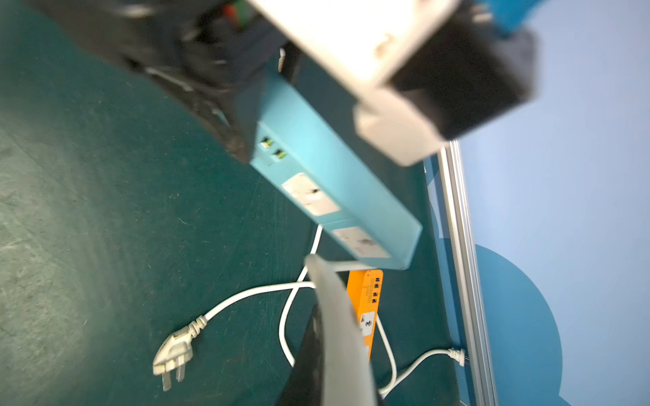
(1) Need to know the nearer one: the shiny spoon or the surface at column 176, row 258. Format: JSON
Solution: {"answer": null}
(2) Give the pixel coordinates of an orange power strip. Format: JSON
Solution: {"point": [367, 306]}
